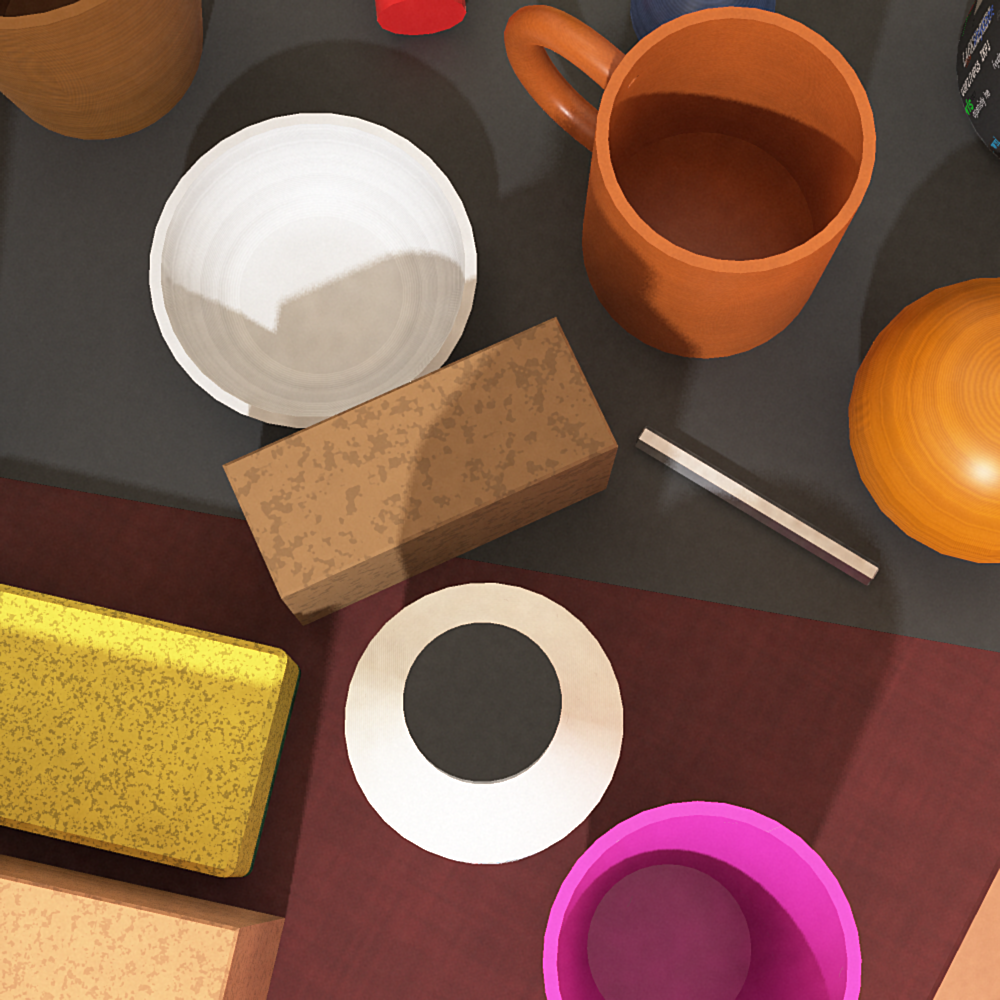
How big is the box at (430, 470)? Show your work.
Actual size ≈ 9.0 cm
Edges: (259, 547), (594, 397)
Apparent size = √((594 - 259)² + (547 - 397)²) = 367 px
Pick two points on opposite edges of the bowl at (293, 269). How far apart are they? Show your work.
Actual size ≈ 8.7 cm
Edges: (160, 329), (458, 196)
Apparent size = √((458 - 160)² + (329 - 196)²) = 326 px
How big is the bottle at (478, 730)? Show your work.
Actual size ≈ 5.8 cm
Edges: (413, 842), (554, 602)
Apparent size = √((554 - 413)² + (842 - 602)²) = 278 px
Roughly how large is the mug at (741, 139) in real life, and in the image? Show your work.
Actual size ≈ 7.3 cm
Edges: (587, 196), (865, 94)
Apparent size = √((865 - 587)² + (196 - 94)²) = 296 px
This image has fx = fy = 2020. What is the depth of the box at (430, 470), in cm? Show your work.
Depth = focal length × actual size / apparent size = 2020 × 9.0 / 367 = 49.5 cm
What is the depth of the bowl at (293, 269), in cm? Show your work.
Depth = focal length × actual size / apparent size = 2020 × 8.7 / 326 = 53.9 cm
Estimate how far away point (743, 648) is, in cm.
54.6
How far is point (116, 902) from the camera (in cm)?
43.8
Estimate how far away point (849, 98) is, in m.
0.492
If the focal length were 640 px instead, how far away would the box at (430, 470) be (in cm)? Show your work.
Depth = focal length × actual size / apparent size = 640 × 9.0 / 367 = 15.7 cm
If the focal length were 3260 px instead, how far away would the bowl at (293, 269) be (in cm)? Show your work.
Depth = focal length × actual size / apparent size = 3260 × 8.7 / 326 = 87.0 cm
